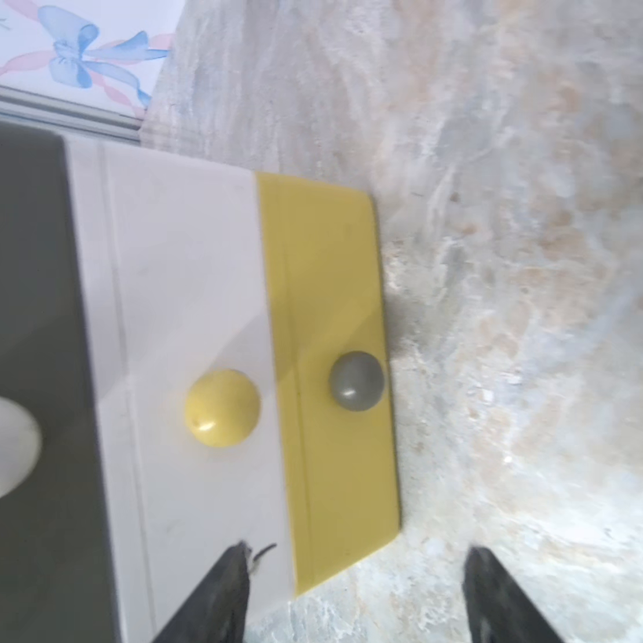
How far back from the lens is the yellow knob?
Around 15.4 cm.
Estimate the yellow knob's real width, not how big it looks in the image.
Around 2.9 cm.
